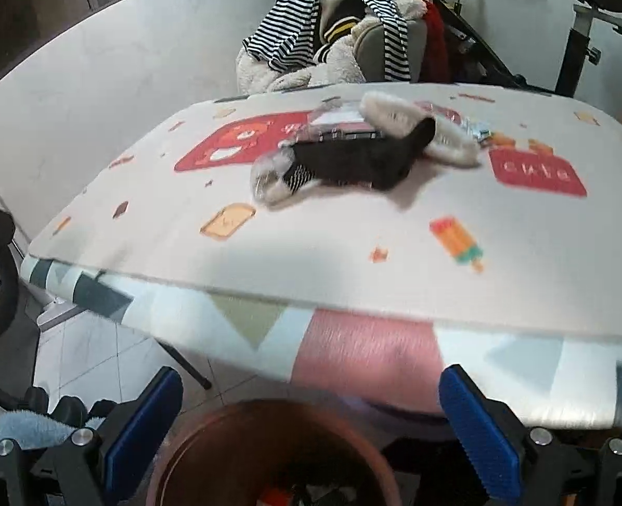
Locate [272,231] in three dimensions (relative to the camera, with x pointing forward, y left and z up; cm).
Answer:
(24.5, 2.9, 1.6)

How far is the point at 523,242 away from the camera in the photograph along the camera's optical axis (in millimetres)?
178

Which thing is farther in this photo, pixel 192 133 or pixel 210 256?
pixel 192 133

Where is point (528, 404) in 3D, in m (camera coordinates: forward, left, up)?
(0.114, -0.104, -0.070)

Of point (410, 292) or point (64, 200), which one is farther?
point (64, 200)

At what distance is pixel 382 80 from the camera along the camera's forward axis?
70.9 centimetres

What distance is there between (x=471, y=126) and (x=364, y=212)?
0.18m

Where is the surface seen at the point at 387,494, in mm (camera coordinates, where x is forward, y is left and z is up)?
(210, -66, -204)

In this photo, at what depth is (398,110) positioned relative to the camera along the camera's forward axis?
10.00 inches

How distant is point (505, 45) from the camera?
0.93m

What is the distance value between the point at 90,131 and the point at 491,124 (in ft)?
4.07

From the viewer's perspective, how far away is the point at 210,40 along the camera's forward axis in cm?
96.1

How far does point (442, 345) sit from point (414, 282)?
0.04m

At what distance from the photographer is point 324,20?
2.412 feet

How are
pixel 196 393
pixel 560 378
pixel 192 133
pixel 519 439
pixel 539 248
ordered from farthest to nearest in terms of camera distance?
1. pixel 196 393
2. pixel 192 133
3. pixel 539 248
4. pixel 560 378
5. pixel 519 439

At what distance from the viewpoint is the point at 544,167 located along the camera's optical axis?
0.24 m

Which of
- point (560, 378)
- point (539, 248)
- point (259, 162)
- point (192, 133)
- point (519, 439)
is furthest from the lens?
point (192, 133)

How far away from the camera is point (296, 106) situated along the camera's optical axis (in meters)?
0.50

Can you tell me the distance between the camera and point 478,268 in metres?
0.17

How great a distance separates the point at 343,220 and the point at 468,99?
0.34 m

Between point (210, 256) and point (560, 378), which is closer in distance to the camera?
point (560, 378)

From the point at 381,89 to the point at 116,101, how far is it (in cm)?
97.6

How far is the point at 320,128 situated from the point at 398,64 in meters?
0.54
